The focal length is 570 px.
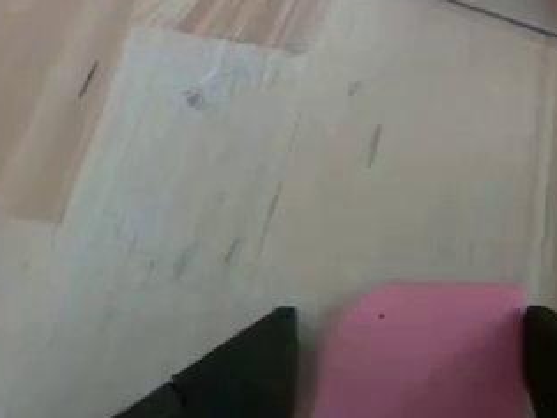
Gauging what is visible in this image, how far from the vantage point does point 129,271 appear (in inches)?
4.25

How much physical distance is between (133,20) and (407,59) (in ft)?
0.180

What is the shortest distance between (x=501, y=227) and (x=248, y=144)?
51 mm

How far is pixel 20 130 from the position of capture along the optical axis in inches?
4.61

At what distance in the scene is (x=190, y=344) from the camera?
10.5 cm

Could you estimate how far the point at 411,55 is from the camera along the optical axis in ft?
0.385

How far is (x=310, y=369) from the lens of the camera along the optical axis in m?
0.100

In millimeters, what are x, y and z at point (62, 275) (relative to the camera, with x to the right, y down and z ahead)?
(-38, 12, 109)

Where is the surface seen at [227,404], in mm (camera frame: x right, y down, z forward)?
(-6, 24, 71)

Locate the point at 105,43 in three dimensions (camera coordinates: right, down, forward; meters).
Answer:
(-0.033, -0.032, 0.120)

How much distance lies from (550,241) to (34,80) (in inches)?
4.07

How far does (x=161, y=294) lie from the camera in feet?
0.350

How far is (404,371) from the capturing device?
97 millimetres

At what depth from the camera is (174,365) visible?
104mm

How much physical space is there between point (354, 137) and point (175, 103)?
35 millimetres

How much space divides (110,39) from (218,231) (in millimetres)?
44

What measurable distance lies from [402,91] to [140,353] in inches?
2.77

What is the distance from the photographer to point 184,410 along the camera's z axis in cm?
6.8
